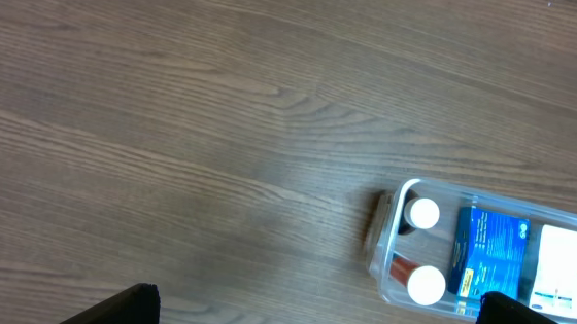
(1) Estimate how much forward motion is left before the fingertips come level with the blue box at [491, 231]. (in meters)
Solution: 0.276
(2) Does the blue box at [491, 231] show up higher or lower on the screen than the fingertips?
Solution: higher
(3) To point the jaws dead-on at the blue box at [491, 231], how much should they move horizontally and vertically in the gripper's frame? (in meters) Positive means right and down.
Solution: (0.216, 0.162)
